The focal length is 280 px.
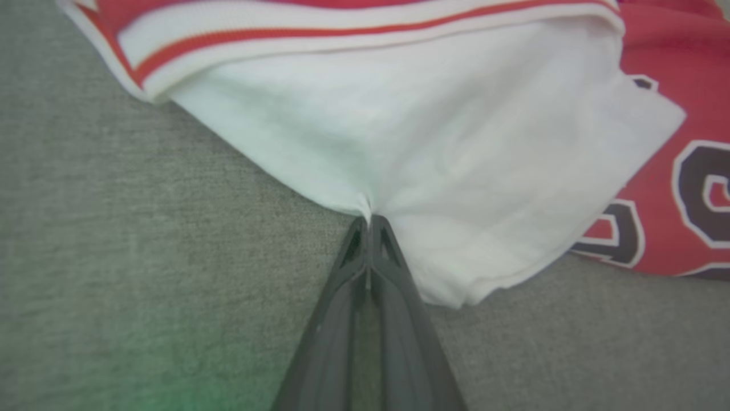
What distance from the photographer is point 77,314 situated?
0.059m

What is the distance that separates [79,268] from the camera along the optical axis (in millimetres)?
62

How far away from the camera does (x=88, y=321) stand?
60mm

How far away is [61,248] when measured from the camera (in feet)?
0.200
